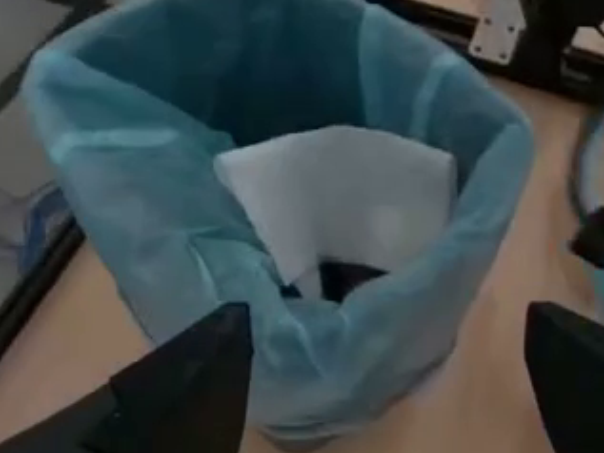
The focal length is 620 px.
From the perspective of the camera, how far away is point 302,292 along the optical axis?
34.2 cm

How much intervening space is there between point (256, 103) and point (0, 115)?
65.46 inches

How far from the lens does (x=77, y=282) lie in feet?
1.901

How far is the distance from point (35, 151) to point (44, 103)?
5.244ft

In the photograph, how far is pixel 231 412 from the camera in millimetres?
93

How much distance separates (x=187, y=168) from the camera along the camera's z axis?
1.035ft

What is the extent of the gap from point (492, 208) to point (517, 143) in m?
0.045

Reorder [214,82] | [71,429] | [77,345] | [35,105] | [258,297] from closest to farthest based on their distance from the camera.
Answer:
[71,429]
[258,297]
[35,105]
[214,82]
[77,345]

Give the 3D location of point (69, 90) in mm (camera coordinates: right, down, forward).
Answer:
(-118, -69, 320)

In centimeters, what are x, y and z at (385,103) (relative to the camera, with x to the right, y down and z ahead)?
(5.2, -7.5, 37.5)

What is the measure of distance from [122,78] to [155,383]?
318mm

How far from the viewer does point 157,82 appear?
38.0 cm

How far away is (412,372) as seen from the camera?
1.199ft

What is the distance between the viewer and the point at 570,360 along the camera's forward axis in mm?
88

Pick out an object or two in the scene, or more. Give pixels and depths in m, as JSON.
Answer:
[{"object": "sky-blue bag", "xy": [168, 214], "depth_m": 0.276}]

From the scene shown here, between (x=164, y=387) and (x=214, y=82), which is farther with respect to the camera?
(x=214, y=82)

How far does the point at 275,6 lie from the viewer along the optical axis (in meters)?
0.390

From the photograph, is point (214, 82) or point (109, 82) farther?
point (214, 82)
